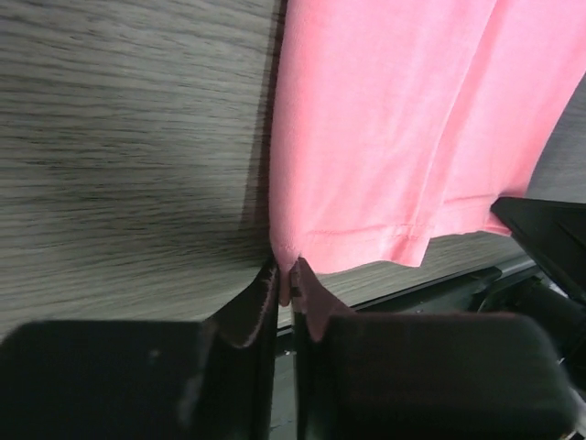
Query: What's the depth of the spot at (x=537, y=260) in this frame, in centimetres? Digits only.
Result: 23.1
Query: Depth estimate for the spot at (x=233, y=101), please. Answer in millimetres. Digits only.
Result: 107
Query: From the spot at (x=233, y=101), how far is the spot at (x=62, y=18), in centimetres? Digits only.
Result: 4.5
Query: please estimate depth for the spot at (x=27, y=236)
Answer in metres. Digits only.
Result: 0.092
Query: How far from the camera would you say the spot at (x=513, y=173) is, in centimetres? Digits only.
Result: 23.5
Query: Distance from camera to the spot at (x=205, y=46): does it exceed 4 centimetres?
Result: Yes
